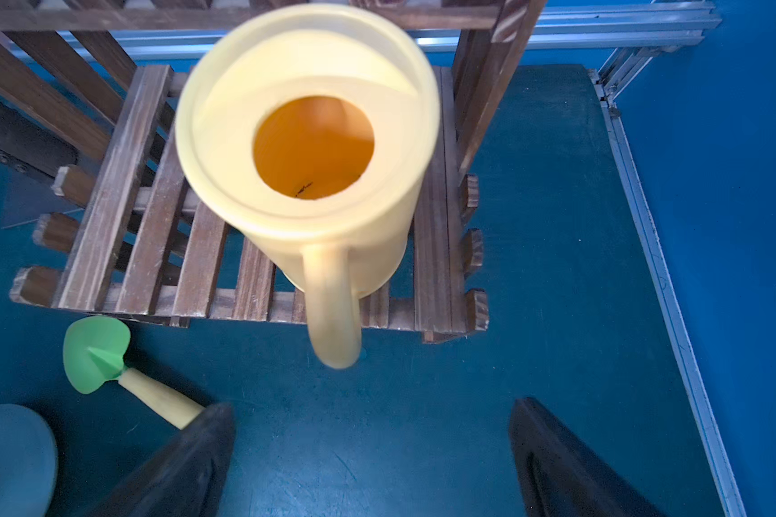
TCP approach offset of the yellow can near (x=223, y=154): 1.6 in
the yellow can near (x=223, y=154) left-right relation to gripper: left
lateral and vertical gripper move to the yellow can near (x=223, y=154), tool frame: left 1.8 in / up 2.8 in
